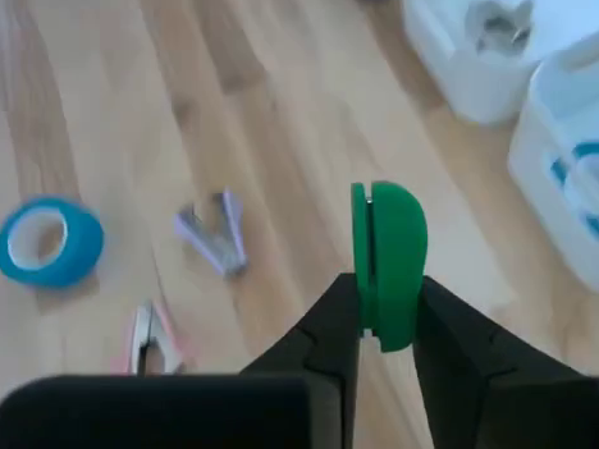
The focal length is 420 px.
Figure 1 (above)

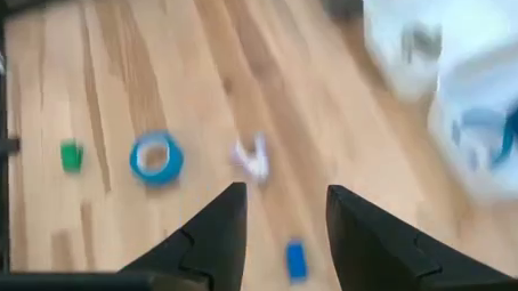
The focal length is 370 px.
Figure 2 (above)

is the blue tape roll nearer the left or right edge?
Left.
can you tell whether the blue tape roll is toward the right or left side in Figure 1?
Left.
